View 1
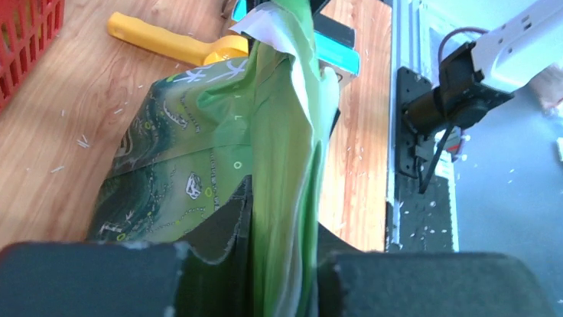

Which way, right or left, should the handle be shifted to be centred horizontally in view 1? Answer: Right
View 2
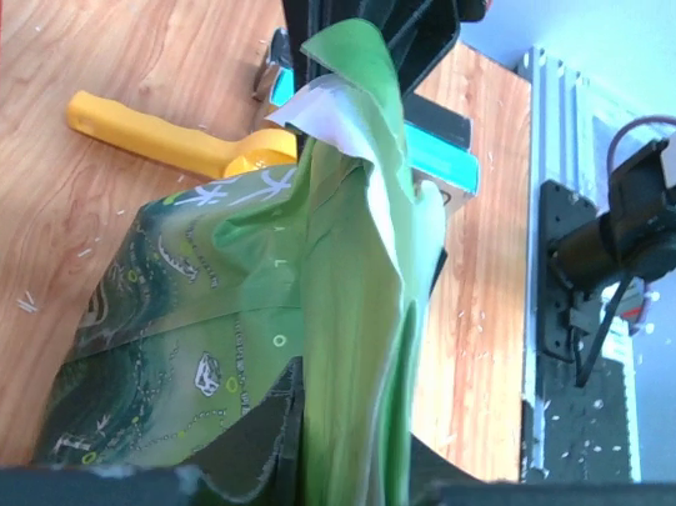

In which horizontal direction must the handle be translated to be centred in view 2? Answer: Right
